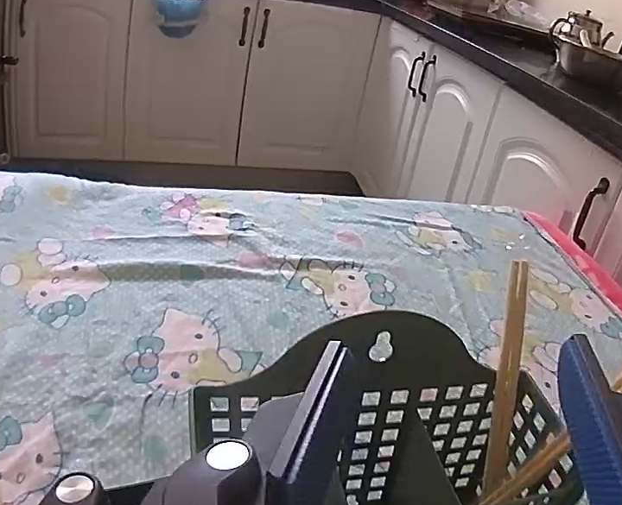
Question: Give the depth of the point at column 288, row 3 relative to the camera.
A: 1576 mm
B: 441 mm
C: 834 mm
D: 234 mm
Answer: A

Question: What distance is there between the cartoon-cat cloth at column 60, row 284 and the dark green slotted basket at column 398, row 440?
A: 349 mm
B: 608 mm
Answer: A

Question: camera to the point at column 171, row 106 distance pls
A: 914 mm
B: 3150 mm
C: 1697 mm
D: 5845 mm
Answer: C

Question: Estimate how far from the lens the cartoon-cat cloth at column 60, row 284 is.
A: 464 mm
B: 251 mm
Answer: A

Question: Looking at this photo, is the dark green slotted basket at column 398, row 440 farther from the camera than the point at column 594, row 178?
A: Yes
B: No
Answer: B

Question: closer one? the point at column 439, row 154 / the point at column 497, row 393
A: the point at column 439, row 154
B: the point at column 497, row 393
Answer: B

Question: Let me know the depth of the point at column 384, row 33.
A: 1620 mm
B: 848 mm
Answer: A

